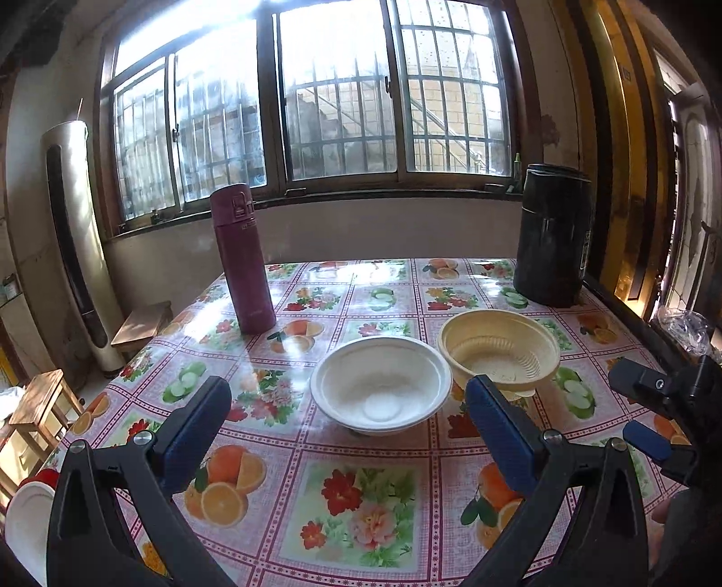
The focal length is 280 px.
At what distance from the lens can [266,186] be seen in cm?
132.3

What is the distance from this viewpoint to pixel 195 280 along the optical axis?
144.8 cm

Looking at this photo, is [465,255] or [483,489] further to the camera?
[465,255]

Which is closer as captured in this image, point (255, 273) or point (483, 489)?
point (483, 489)

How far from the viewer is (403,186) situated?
1.235 metres

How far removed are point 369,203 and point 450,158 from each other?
56.0 centimetres

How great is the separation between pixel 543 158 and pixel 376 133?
2.888ft

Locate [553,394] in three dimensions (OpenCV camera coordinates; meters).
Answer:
(0.236, 0.112, 0.237)

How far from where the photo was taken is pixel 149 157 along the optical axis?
1.312 metres

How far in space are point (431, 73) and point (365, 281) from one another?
1.331 meters

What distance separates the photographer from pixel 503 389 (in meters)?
0.207

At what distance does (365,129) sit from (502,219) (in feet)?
2.704

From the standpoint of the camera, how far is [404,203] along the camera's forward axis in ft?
3.790

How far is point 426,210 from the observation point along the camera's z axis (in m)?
1.154

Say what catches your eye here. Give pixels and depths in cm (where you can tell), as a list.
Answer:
- fruit-print tablecloth (370,497): 17.9 cm
- maroon flask (242,257): 37.2 cm
- cream ribbed bowl (499,350): 31.1 cm
- black canister (553,235): 36.5 cm
- red plate (27,524)
- white bowl (381,391): 28.7 cm

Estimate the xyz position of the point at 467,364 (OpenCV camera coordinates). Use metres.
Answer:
(0.145, 0.082, 0.306)

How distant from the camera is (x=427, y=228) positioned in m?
1.186

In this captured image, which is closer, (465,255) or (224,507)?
(224,507)
